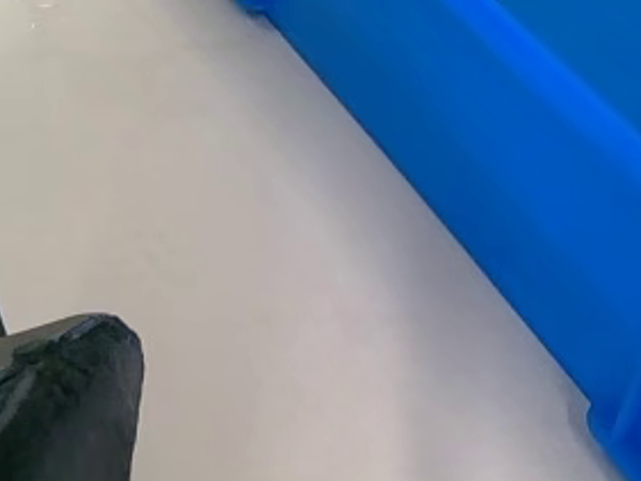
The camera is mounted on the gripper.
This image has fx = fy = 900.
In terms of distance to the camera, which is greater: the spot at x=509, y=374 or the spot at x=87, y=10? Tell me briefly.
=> Looks like the spot at x=87, y=10.
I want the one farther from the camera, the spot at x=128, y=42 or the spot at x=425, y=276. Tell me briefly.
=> I think the spot at x=128, y=42.
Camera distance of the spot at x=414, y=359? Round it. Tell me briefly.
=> 0.24 m from the camera.
